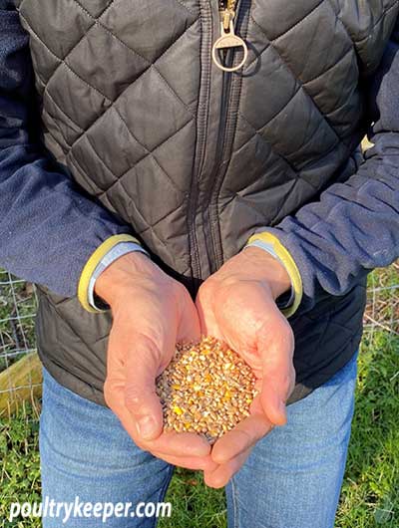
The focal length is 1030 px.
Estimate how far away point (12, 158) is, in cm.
95.3
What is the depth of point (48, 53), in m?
0.92
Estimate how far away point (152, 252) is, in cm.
100.5
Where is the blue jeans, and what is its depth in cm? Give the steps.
Pixel: (252, 494)
Opposite edges: (43, 461), (342, 461)
Size in the image = 342 - 43 = 299 px
Physical size: about 32.2 cm
Distance = focal length * physical size / size in the image = 1030 * 32.2 / 299 = 110.9 cm
